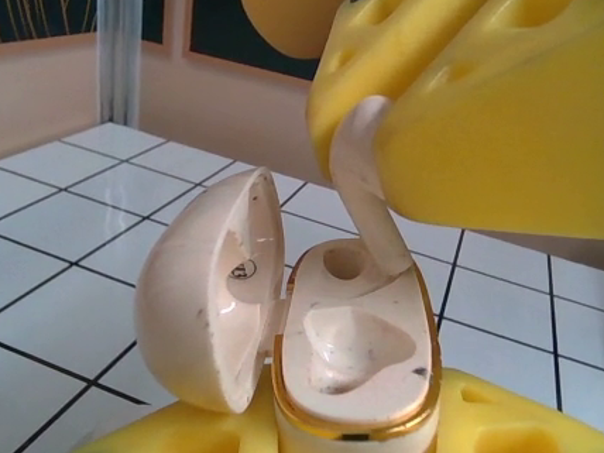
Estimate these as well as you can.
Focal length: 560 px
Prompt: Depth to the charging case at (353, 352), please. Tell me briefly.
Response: Maybe 7.9 centimetres.

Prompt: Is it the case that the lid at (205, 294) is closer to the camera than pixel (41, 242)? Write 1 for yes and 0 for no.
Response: 1

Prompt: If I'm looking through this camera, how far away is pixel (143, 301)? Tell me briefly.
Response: About 6.7 centimetres from the camera.

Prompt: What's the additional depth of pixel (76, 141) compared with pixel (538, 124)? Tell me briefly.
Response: Around 63.8 centimetres deeper.

